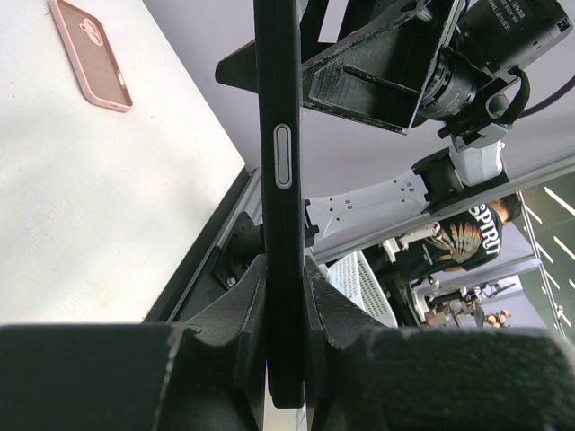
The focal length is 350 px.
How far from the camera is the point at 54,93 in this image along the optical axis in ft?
1.320

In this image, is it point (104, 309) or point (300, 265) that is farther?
point (104, 309)

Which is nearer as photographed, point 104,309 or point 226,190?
point 104,309

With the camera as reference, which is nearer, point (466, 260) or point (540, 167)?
point (540, 167)

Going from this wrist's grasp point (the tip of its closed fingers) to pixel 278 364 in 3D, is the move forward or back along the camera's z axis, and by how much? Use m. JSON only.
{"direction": "back", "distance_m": 0.033}

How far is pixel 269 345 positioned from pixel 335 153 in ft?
2.504

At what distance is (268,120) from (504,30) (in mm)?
242

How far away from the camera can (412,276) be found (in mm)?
2270

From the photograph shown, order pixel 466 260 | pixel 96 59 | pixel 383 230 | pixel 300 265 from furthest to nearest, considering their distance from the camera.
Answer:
pixel 466 260, pixel 383 230, pixel 96 59, pixel 300 265

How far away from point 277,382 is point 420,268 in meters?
2.312

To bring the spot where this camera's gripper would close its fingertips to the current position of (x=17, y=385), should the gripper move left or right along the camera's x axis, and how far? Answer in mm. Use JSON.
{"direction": "left", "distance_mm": 22}

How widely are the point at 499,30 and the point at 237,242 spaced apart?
464 mm

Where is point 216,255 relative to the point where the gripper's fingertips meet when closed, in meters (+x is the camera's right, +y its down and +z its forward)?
(-0.115, 0.037, 0.406)

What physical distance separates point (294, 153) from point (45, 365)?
8.5 centimetres

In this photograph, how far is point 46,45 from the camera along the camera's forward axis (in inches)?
16.47

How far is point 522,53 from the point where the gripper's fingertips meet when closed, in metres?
0.247

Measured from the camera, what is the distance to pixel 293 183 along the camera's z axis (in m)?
0.108

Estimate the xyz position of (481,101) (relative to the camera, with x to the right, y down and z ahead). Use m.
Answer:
(0.171, -0.107, 0.312)

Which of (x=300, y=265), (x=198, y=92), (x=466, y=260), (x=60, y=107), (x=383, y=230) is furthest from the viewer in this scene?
(x=466, y=260)

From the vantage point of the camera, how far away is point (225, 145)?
751 mm

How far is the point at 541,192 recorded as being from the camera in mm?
4013

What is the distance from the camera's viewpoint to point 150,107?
56.1 cm

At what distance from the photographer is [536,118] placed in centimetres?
73.9

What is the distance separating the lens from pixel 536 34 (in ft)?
0.800

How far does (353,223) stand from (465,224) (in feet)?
6.140

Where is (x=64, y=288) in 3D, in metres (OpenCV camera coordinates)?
(-0.211, 0.063, 0.326)

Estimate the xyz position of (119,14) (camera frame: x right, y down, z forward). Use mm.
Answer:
(-284, -343, 579)
